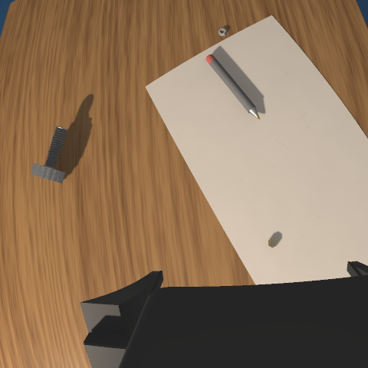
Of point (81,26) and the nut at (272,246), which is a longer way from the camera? When point (81,26) and the nut at (272,246) are compared by camera distance, the farther is point (81,26).
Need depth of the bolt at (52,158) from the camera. The bolt at (52,158) is at a depth of 41.1cm.
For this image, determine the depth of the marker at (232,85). From where the picture was taken, the marker at (232,85) is about 36.9cm away.
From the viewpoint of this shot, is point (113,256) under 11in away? No.
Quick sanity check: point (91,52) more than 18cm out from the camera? Yes.
